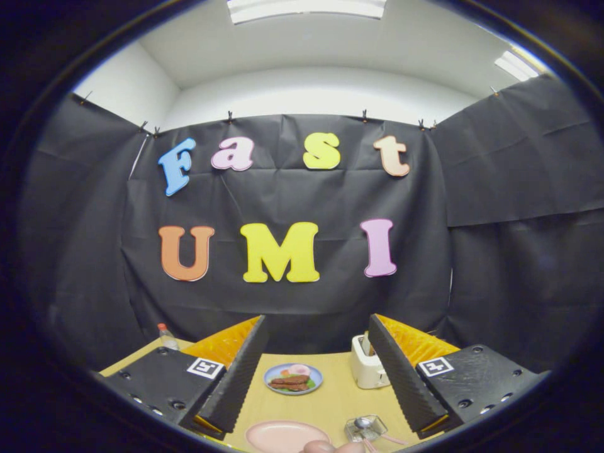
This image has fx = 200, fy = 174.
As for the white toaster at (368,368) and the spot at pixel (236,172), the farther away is the spot at pixel (236,172).
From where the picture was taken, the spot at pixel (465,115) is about 0.64 meters away.
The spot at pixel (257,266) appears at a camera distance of 0.85 meters.
